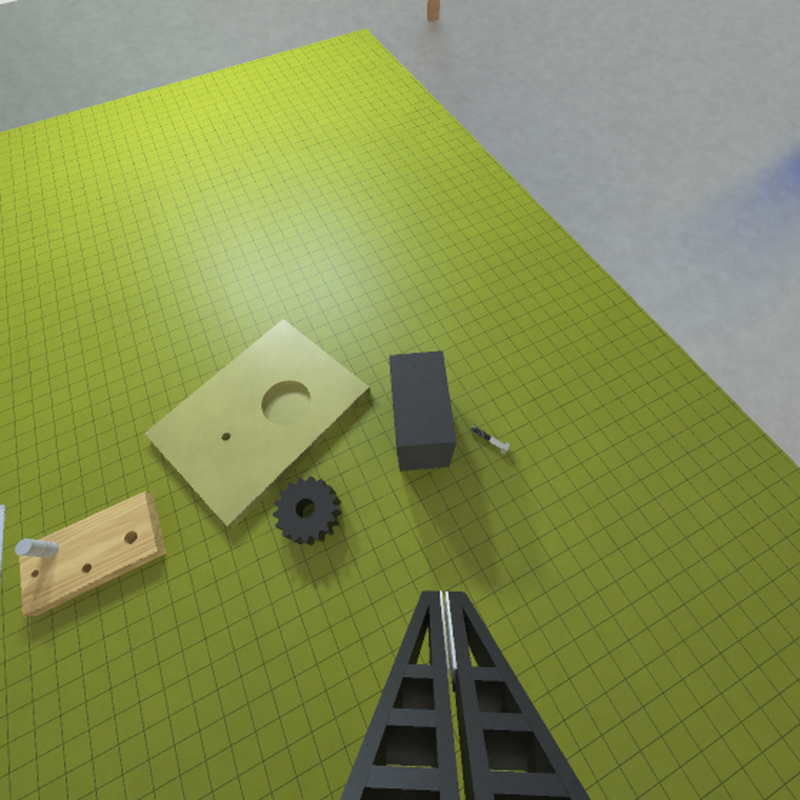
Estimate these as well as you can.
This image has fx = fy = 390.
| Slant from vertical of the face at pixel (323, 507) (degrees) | 90 |
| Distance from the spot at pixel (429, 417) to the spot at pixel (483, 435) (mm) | 74 |
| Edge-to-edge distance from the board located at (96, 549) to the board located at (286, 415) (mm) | 27 |
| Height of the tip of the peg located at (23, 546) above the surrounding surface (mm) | 24 |
